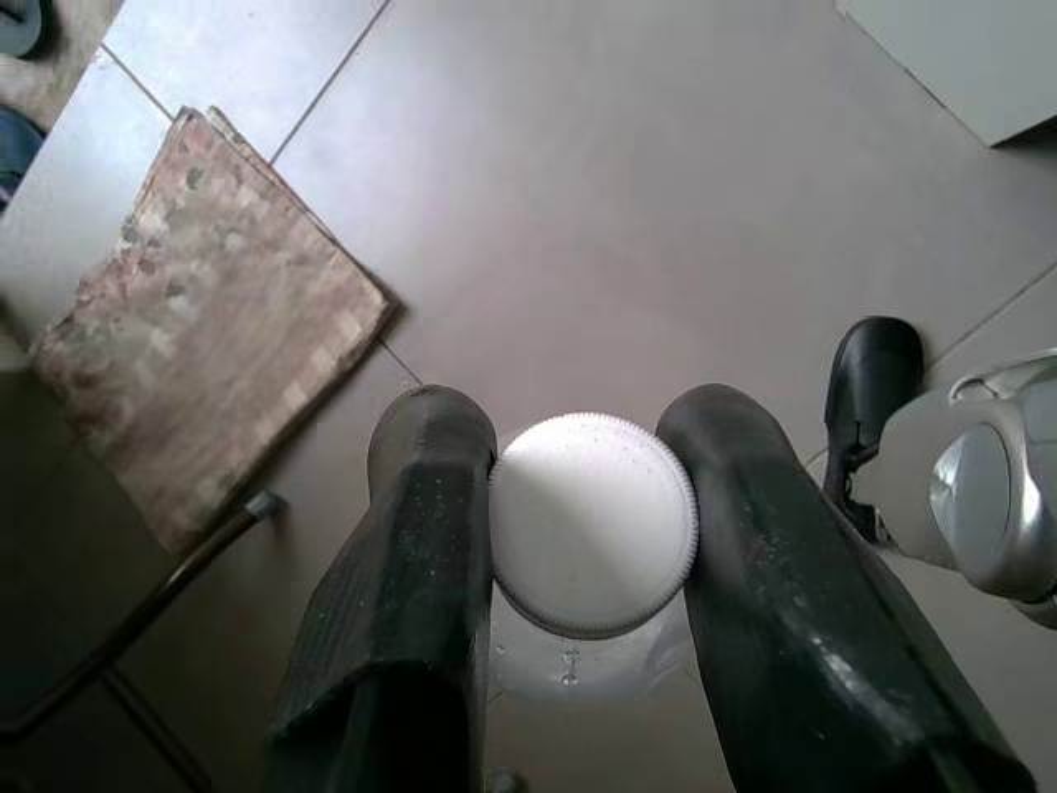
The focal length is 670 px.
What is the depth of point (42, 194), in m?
0.776
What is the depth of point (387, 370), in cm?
69.9
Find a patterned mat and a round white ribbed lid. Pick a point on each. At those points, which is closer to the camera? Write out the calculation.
Patterned mat: pixel (197, 314), depth ≈ 74.3 cm
Round white ribbed lid: pixel (592, 521), depth ≈ 8.0 cm
Depths: 8.0 < 74.3
Answer: round white ribbed lid
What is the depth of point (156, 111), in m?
0.718
